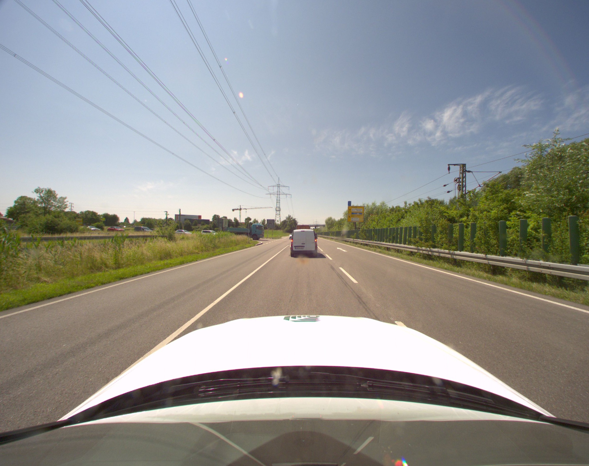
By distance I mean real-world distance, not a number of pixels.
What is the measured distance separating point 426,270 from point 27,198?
97246 mm

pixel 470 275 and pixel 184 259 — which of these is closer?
pixel 470 275

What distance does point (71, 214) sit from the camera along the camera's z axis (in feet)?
169

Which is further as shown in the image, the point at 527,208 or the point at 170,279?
the point at 527,208

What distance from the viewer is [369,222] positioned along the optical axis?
102ft

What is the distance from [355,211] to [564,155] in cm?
2689

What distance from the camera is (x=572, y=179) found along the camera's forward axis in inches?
330

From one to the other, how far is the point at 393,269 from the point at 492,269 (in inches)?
127

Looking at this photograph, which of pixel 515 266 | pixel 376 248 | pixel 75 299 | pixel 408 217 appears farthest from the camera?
pixel 376 248

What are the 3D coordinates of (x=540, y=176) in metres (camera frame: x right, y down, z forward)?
(9.72, -2.17, 8.88)

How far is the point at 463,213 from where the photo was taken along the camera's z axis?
13.3 metres

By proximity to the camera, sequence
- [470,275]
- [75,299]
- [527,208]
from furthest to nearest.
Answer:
[527,208] > [470,275] > [75,299]

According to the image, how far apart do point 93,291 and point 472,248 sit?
42.6 ft

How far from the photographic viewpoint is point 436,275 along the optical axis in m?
7.65

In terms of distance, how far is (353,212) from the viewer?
114ft

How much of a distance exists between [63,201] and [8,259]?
7219 cm

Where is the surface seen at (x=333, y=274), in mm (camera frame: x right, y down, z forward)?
(1257, 1534, 7951)

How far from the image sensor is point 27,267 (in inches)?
275

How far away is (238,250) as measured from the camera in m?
20.6

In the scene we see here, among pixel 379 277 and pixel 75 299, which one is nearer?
pixel 75 299

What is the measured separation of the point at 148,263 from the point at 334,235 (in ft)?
126

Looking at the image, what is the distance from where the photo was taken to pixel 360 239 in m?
25.8

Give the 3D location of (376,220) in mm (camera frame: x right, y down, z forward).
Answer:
(10498, -1514, 29623)
